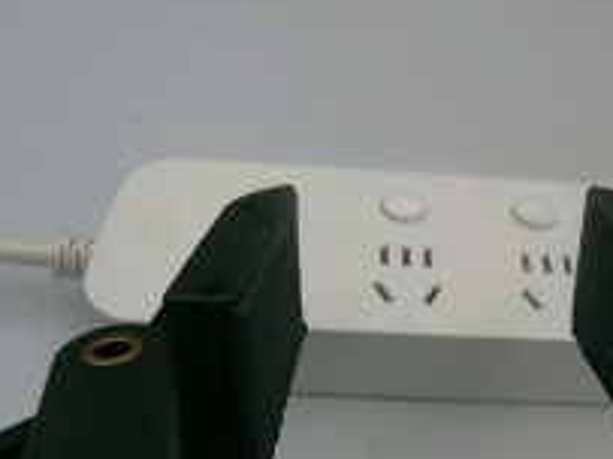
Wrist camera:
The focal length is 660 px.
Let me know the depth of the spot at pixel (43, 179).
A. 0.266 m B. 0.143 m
A
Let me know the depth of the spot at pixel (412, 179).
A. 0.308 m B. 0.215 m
B
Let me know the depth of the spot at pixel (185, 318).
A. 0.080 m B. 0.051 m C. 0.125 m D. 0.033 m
A
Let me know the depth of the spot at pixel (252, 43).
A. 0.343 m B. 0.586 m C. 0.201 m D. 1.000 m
A
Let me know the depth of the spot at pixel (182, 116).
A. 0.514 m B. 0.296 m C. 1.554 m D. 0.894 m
B
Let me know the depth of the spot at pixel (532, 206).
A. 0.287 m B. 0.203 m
B
